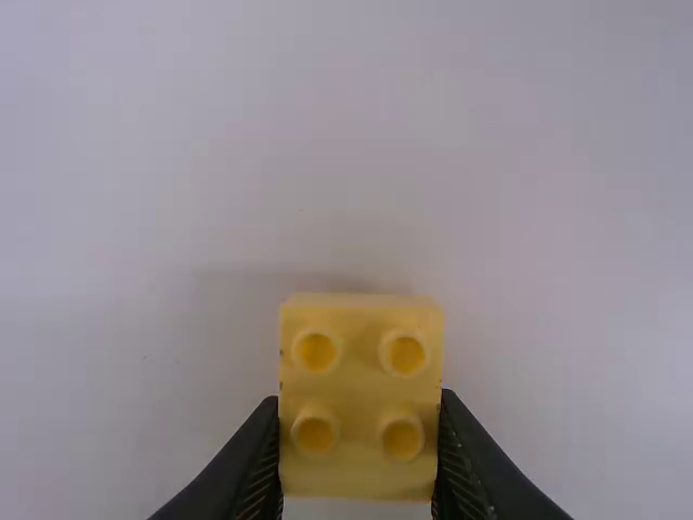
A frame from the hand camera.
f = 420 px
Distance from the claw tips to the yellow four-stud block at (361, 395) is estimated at 0.017 m.
